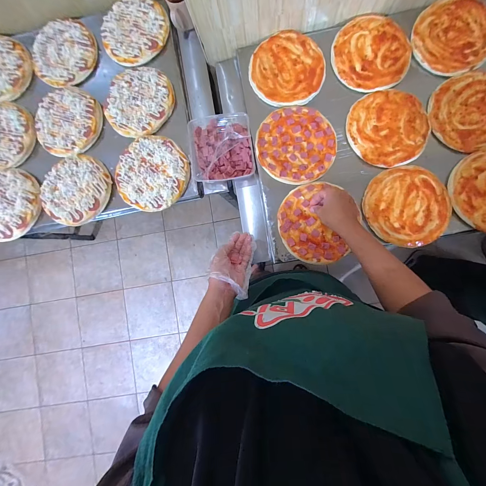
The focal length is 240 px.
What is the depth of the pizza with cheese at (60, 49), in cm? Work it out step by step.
Edges: (65, 19), (64, 87)
Physical span ≈ 20.3 cm
Span in pixels = sqrt((65 - 64)^2 + (87 - 19)^2) = 68 px
Distance = focal length * physical span / span in pixels = 240 * 20.3 / 68 = 71.6 cm
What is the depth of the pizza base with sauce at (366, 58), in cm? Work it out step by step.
Edges: (330, 53), (411, 53)
Physical span ≈ 21.0 cm
Span in pixels = 411 - 330 = 81 px
Distance = focal length * physical span / span in pixels = 240 * 21.0 / 81 = 62.2 cm
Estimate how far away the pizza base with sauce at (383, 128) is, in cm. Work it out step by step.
Edges: (345, 128), (430, 128)
Physical span ≈ 21.6 cm
Span in pixels = 430 - 345 = 85 px
Distance = focal length * physical span / span in pixels = 240 * 21.6 / 85 = 61.0 cm
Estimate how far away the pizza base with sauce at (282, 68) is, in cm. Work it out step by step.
Edges: (286, 30), (286, 106)
Physical span ≈ 20.1 cm
Span in pixels = 106 - 30 = 76 px
Distance = focal length * physical span / span in pixels = 240 * 20.1 / 76 = 63.5 cm
